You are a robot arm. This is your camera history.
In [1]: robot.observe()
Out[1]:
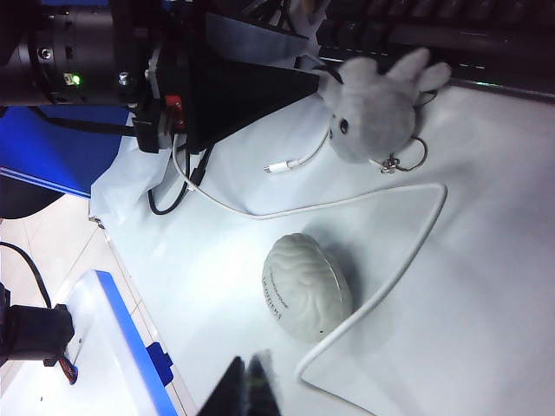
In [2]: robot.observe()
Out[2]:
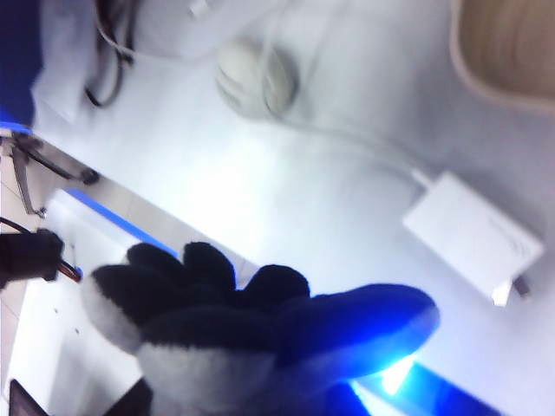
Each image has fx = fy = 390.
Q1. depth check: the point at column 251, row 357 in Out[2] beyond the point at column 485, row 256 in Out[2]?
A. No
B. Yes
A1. A

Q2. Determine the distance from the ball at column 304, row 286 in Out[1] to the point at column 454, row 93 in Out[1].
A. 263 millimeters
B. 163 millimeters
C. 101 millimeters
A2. B

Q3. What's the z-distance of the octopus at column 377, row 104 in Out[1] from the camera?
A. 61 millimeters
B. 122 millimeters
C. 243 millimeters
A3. C

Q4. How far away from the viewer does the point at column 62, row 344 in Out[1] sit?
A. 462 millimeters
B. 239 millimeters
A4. A

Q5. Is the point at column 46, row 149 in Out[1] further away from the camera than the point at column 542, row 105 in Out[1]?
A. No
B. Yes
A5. B

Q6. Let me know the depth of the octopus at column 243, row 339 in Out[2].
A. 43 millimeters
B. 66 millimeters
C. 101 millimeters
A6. B

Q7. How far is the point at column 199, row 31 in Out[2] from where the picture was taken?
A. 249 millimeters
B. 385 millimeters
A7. B

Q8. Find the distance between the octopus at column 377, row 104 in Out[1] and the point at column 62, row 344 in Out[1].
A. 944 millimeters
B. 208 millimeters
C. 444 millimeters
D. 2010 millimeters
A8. C

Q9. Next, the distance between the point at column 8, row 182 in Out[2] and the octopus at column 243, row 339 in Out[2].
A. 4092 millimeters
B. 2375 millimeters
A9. B

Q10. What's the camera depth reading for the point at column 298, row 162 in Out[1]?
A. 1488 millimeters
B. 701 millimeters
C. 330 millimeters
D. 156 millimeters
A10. C

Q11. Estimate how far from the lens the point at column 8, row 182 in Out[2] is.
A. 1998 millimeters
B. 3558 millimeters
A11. A

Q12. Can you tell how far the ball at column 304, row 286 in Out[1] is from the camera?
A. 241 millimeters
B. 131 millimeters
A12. A

